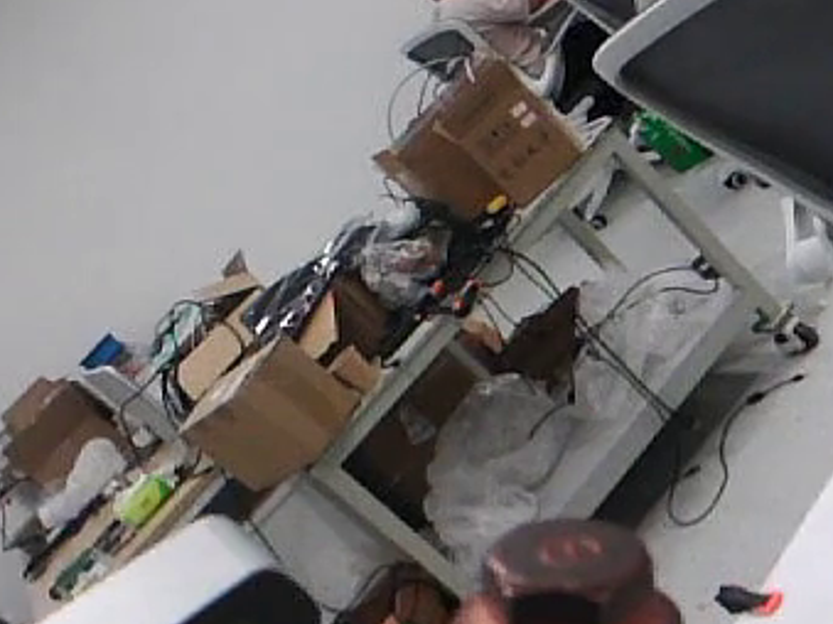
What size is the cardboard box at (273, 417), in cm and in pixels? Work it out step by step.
Physical size ≈ 23.3 cm
Edge pixels: (224, 378), (320, 455)
Apparent size = √((320 - 224)² + (455 - 378)²) = 123 px
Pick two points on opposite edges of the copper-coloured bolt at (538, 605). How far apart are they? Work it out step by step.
Physical size ≈ 1.8 cm
Edge pixels: (465, 605), (674, 605)
Apparent size = 674 - 465 = 209 px
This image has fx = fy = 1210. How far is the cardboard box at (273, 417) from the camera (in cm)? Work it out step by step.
Distance = focal length × physical size / apparent size = 1210 × 23.3 / 123 = 229.2 cm
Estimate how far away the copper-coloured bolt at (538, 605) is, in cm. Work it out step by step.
Distance = focal length × physical size / apparent size = 1210 × 1.8 / 209 = 10.4 cm
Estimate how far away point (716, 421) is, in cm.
251.6
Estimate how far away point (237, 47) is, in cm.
425.2
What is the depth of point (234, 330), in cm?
266.3
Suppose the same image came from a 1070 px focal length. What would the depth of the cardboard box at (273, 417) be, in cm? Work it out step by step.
Distance = focal length × physical size / apparent size = 1070 × 23.3 / 123 = 202.7 cm
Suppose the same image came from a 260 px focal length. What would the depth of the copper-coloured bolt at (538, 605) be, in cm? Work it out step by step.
Distance = focal length × physical size / apparent size = 260 × 1.8 / 209 = 2.2 cm
